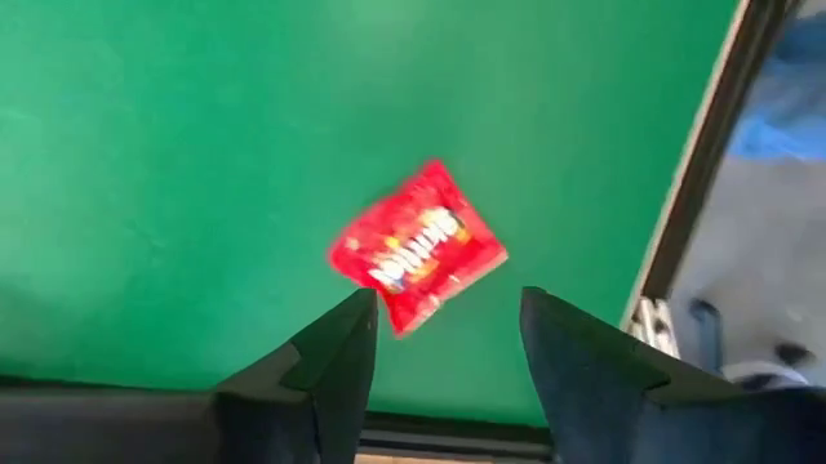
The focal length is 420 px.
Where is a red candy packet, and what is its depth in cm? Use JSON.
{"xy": [417, 249], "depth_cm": 24.0}
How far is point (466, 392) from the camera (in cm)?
28.6
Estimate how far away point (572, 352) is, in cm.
7.8
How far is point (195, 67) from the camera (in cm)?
20.9
